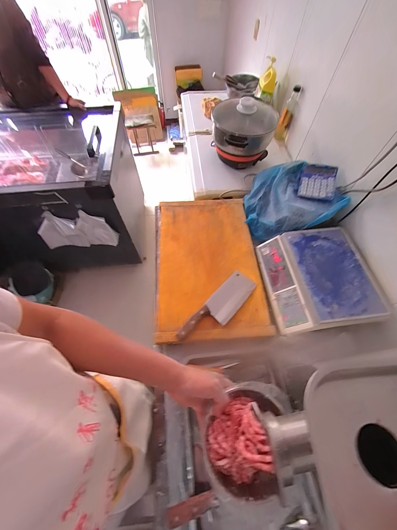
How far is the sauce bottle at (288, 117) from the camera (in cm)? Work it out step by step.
Edges: (298, 84), (277, 141)
Actual span ≈ 31.6 cm
Apparent span = √((298 − 277)² + (141 − 84)²) = 61 px
Focal length ≈ 210 px
Depth = focal length × actual span ÷ apparent span = 210 × 31.6 ÷ 61 = 108.8 cm
